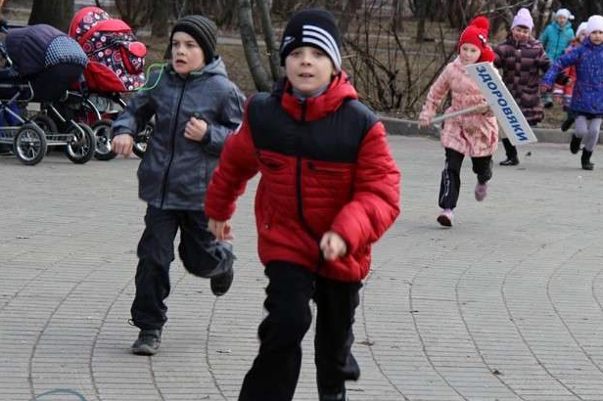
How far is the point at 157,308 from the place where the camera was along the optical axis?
5686 millimetres

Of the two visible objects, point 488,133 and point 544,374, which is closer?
point 544,374

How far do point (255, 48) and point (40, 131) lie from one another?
7.06 m

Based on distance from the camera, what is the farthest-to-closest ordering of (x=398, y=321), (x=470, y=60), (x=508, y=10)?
(x=508, y=10) > (x=470, y=60) > (x=398, y=321)

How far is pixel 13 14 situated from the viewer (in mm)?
34179

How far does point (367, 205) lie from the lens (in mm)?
4090

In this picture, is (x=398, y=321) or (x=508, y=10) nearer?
(x=398, y=321)

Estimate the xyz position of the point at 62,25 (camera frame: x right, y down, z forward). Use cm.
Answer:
(-354, -259, 1775)

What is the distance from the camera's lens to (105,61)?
1296 centimetres

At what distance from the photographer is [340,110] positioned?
4258 mm

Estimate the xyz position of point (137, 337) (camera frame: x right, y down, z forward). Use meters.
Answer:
(-0.80, 0.67, 5.84)

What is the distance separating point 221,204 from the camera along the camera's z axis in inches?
180

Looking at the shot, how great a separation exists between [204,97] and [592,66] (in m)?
9.54

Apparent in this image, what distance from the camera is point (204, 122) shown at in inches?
221

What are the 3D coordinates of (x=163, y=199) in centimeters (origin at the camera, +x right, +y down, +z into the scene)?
(-66, -1, 572)

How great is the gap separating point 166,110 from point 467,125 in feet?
14.7

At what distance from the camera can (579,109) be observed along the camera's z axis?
14.6 metres

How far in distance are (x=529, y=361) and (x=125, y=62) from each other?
798cm

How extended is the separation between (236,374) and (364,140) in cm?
163

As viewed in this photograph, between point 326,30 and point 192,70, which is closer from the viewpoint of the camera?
point 326,30

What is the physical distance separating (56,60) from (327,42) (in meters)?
8.26

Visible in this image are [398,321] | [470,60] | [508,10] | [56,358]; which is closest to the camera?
[56,358]

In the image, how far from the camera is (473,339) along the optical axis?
6.24m
